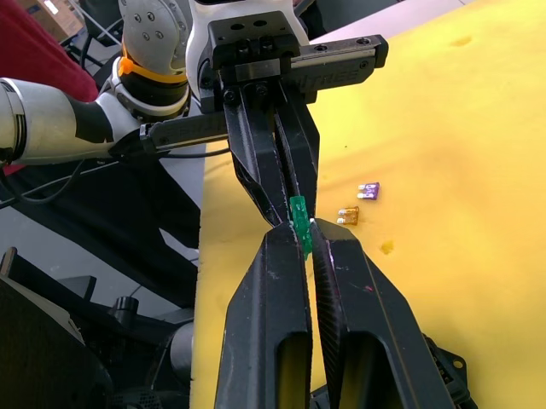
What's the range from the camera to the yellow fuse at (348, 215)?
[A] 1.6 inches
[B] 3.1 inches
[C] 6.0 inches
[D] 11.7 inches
D
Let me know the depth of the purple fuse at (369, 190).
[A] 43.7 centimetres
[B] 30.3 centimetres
B
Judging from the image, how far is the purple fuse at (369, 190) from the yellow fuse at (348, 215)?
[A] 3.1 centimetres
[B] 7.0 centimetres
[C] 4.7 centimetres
A
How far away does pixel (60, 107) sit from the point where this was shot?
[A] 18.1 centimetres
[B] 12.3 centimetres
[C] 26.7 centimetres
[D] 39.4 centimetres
C
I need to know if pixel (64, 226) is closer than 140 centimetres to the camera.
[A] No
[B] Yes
B
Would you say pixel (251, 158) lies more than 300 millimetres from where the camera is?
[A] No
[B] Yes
A
